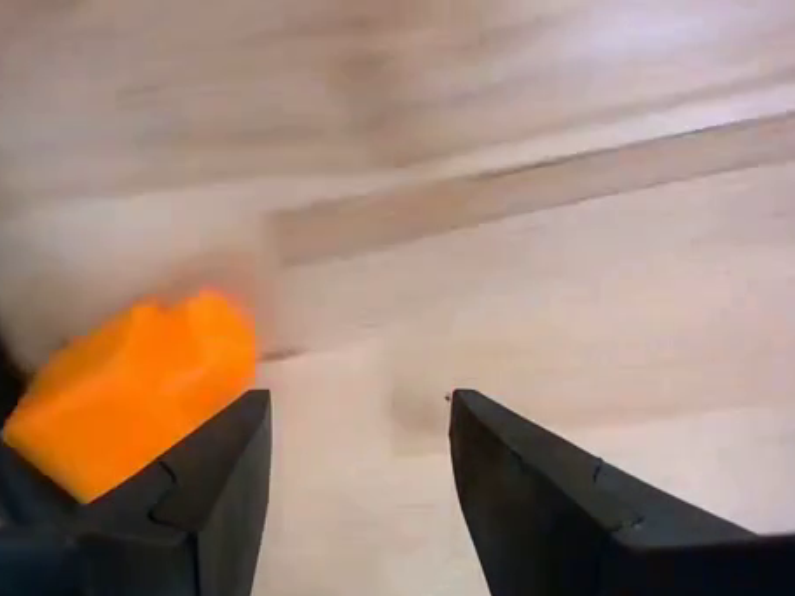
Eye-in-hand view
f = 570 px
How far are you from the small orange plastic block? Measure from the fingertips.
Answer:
5.7 centimetres.
